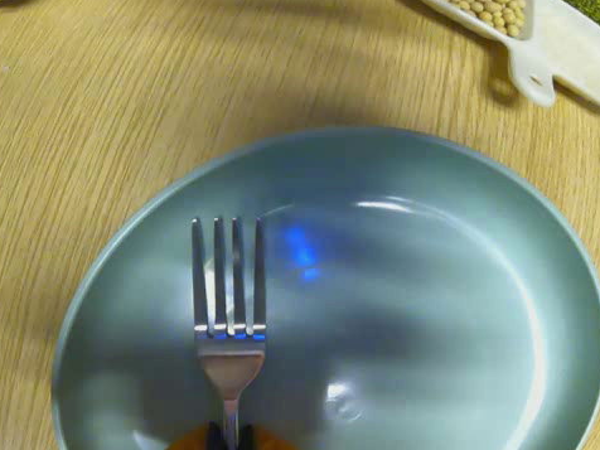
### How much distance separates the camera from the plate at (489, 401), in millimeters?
The plate at (489, 401) sits about 143 mm away.

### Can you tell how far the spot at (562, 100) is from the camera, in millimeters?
174 mm, roughly.

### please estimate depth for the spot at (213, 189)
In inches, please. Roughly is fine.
The depth is 5 in.

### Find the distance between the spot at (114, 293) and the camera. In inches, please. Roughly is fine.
Approximately 5 in.

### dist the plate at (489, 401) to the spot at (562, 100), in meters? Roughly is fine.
Looks like 0.17 m.

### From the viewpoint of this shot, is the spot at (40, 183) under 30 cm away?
yes

